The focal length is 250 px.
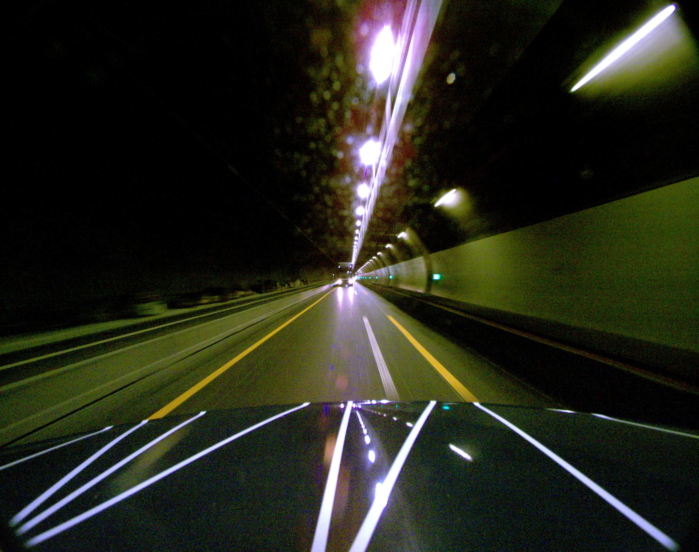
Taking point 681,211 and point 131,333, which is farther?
point 131,333

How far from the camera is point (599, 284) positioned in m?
5.97

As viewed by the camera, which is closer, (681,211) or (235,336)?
(681,211)

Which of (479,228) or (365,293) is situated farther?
(365,293)

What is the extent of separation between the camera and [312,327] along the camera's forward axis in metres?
8.36

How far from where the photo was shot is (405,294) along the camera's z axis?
20.5m

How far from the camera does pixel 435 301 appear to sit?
14420mm

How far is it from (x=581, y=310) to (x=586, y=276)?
875 mm

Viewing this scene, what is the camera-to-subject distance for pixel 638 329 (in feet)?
16.6

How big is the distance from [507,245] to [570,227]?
9.01 feet

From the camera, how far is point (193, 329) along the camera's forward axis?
28.6ft

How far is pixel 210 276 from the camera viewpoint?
18.8 metres

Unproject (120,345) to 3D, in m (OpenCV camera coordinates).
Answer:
(-6.30, 1.84, 6.71)

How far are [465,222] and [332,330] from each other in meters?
7.89

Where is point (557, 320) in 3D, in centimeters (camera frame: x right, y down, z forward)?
(590, 119, 703)

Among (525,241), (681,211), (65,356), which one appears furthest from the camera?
(525,241)

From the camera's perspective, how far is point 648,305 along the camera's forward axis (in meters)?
4.98

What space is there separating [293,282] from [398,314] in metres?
32.2

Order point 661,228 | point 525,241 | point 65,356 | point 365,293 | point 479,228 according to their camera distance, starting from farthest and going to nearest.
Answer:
point 365,293 → point 479,228 → point 525,241 → point 65,356 → point 661,228

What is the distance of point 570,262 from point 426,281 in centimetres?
1312

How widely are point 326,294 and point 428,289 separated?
9.85 metres

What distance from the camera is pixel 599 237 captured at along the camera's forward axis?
584 cm

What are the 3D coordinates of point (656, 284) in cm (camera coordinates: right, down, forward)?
(606, 11, 487)
